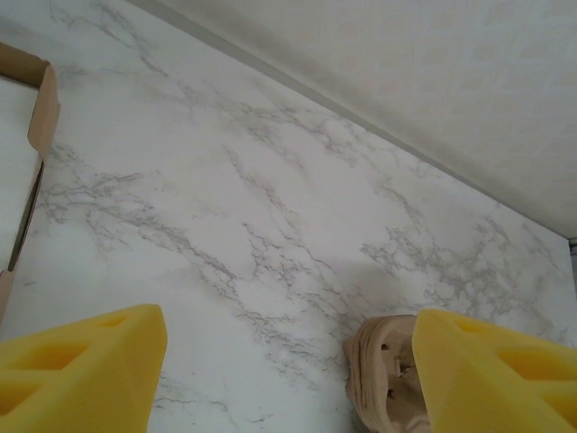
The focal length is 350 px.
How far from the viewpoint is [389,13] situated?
0.347 metres

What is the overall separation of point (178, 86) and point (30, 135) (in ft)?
0.514

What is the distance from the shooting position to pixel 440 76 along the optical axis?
1.343 ft

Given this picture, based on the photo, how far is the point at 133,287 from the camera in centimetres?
28.9

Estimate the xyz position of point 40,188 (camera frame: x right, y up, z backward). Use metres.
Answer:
(-0.192, 0.021, -0.272)

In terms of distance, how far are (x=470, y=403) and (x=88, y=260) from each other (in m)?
0.284

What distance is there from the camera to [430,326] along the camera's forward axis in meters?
0.084

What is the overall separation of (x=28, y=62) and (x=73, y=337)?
9.98 inches

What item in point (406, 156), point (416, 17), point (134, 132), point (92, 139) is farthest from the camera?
point (406, 156)

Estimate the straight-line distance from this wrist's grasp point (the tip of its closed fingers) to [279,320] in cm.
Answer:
26.4

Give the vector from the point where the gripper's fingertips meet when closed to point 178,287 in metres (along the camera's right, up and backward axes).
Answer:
(-0.095, -0.033, -0.212)

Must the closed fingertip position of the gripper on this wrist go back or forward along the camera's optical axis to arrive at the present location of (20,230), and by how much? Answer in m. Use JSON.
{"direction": "forward", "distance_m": 0.146}

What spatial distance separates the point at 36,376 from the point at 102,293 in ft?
0.802

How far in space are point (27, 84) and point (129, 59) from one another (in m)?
0.101

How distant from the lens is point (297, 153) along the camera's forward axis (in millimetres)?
410

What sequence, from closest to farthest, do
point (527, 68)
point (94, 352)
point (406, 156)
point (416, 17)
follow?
point (94, 352) < point (416, 17) < point (527, 68) < point (406, 156)

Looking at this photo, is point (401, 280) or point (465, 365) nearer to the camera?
point (465, 365)

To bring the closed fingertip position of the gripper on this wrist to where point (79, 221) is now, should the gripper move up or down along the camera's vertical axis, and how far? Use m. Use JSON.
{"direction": "up", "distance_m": 0.025}

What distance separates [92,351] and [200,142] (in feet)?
0.999

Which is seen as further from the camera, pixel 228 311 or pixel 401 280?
pixel 401 280

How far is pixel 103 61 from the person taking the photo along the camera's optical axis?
320 mm

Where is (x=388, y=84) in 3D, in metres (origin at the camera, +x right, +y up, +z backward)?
(0.125, 0.162, -0.437)

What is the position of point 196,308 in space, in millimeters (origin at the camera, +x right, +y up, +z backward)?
(-80, -83, -310)

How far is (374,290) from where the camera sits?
0.421 metres

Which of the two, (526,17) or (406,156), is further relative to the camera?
(406,156)

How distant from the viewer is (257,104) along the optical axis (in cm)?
39.8

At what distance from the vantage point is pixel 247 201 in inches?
14.26
